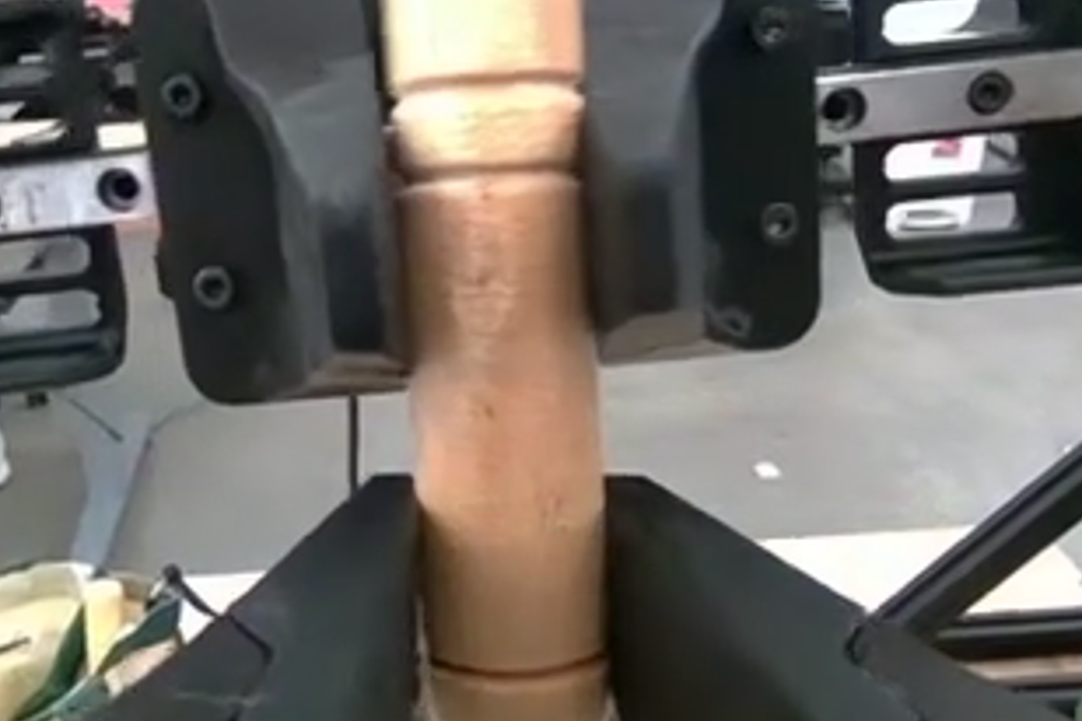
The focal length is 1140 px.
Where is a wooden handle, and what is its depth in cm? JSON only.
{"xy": [505, 698], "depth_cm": 9.5}
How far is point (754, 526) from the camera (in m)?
2.30
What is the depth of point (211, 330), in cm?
15.0
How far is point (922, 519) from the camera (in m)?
2.29
